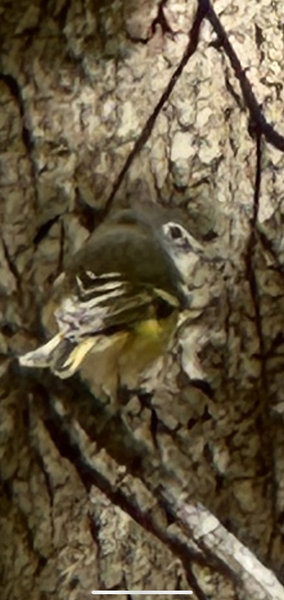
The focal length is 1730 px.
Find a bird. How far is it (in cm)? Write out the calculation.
Position in the image: (115, 296)
Edges: (54, 374), (177, 222)
Size in pixels = sqrt((177 - 54)^2 + (374 - 222)^2) = 196 px
Real size ≈ 8.5 cm
Distance = focal length * real size / size in pixels = 1730 * 8.5 / 196 = 75.0 cm
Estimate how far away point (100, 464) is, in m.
0.767
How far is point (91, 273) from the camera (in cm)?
75.6
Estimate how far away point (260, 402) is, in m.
0.775
